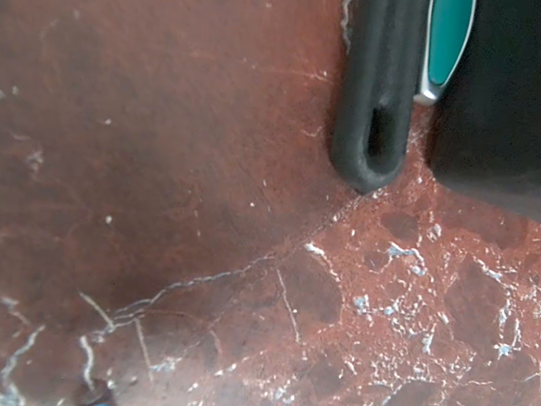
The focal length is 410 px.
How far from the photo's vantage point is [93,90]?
11.1cm

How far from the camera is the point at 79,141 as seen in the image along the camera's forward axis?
11.1 cm

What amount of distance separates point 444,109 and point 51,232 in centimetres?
12.9

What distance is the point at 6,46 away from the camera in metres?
0.10

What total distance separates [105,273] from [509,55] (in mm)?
131

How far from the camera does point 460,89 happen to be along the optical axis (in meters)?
0.14

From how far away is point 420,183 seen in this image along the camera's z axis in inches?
5.94

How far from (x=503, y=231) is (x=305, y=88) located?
10.6cm

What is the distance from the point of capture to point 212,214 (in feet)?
0.41

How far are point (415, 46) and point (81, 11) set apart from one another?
0.309 ft

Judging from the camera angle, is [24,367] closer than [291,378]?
Yes

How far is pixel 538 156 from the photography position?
10.5 cm

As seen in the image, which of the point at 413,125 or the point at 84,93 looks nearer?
the point at 84,93

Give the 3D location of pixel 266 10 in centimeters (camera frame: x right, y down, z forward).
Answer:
(-0.1, -5.3, 12.6)

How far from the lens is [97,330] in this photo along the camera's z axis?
115 mm

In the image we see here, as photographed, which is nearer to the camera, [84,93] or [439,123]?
[84,93]

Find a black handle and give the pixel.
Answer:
(382,51)

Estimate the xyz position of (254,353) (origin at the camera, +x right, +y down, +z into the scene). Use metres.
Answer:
(-0.005, 0.046, 0.132)
